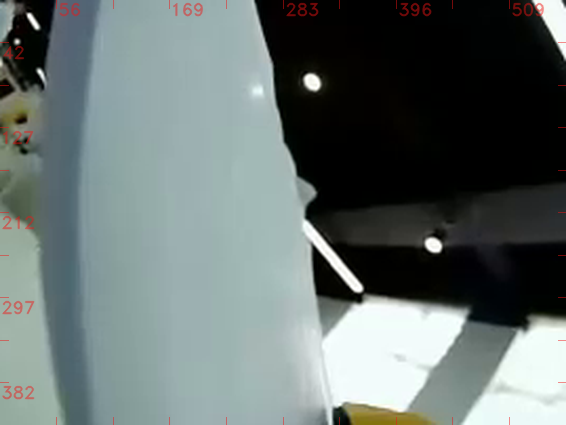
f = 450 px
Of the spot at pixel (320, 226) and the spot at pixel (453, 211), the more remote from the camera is the spot at pixel (320, 226).
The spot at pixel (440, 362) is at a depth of 11.4 ft.
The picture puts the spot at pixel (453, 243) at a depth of 11.0 ft.
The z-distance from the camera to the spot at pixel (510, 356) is 9.9 ft.
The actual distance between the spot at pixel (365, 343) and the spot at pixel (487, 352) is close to 4.6 ft.
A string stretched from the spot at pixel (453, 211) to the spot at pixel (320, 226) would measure 5.9 ft.
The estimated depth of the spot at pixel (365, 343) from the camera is 14.3 ft.
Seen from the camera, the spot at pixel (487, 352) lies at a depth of 10.6 ft.
